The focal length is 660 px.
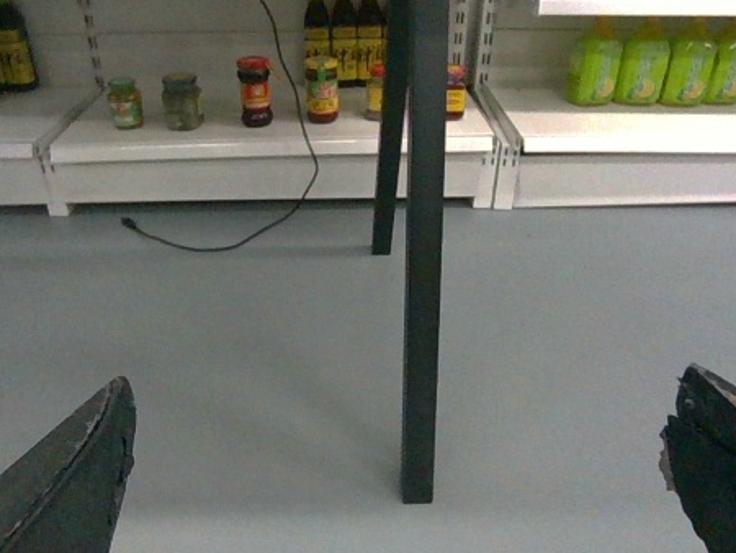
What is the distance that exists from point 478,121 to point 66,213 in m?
0.904

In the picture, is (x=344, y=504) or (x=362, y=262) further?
(x=362, y=262)

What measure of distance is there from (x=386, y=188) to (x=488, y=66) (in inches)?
26.43

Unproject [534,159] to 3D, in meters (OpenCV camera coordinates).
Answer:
(0.342, -0.244, 1.357)

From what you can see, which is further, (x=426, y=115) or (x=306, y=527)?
(x=306, y=527)

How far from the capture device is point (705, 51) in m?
1.422

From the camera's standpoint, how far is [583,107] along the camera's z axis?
1.478m

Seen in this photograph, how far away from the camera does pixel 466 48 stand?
1.609 metres

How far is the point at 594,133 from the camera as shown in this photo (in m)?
1.346

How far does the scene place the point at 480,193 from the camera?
1.405 metres

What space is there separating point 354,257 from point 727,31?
3.174 feet

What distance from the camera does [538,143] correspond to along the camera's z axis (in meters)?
1.321

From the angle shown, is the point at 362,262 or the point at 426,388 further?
the point at 362,262

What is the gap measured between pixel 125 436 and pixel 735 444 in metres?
0.084

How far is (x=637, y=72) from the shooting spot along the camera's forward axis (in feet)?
4.748

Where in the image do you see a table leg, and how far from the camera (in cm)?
(426, 167), 67.4 cm

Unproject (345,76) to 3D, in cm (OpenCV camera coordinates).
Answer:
(-5.5, -49.0, 156.8)

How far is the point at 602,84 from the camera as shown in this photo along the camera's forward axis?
145.2cm
